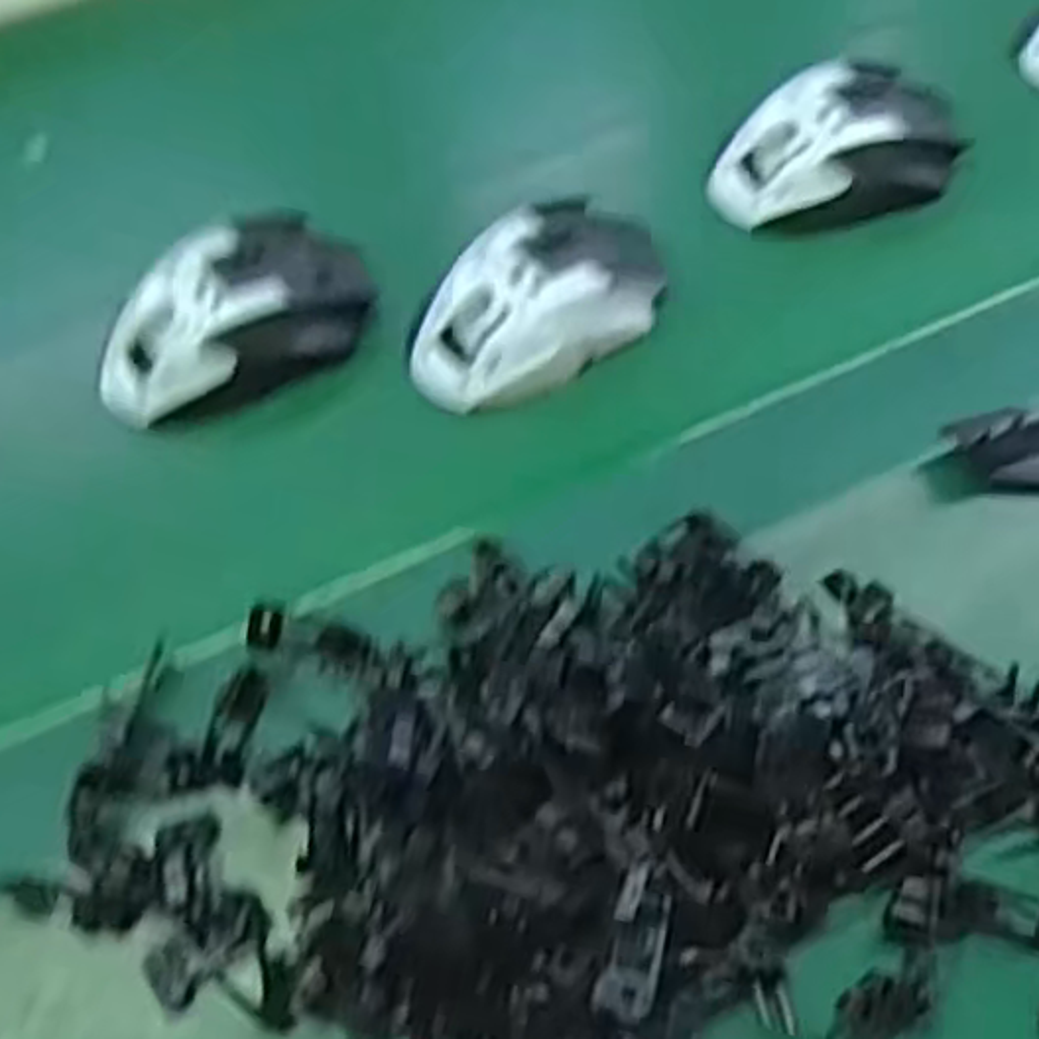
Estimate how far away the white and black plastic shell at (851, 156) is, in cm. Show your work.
Edge pixels: (704, 190), (954, 119)
Actual size ≈ 11.5 cm
Size in pixels = sqrt((954 - 704)^2 + (190 - 119)^2) = 260 px
Focal length ≈ 1280 px
Depth = focal length * actual size / size in pixels = 1280 * 11.5 / 260 = 56.6 cm
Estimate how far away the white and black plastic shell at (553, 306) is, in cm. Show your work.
Edge pixels: (408, 375), (651, 233)
Actual size ≈ 11.6 cm
Size in pixels = sqrt((651 - 408)^2 + (375 - 233)^2) = 281 px
Depth = focal length * actual size / size in pixels = 1280 * 11.6 / 281 = 52.8 cm
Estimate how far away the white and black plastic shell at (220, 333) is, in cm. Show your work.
Edge pixels: (97, 376), (364, 257)
Actual size ≈ 12.1 cm
Size in pixels = sqrt((364 - 97)^2 + (376 - 257)^2) = 292 px
Depth = focal length * actual size / size in pixels = 1280 * 12.1 / 292 = 53.0 cm
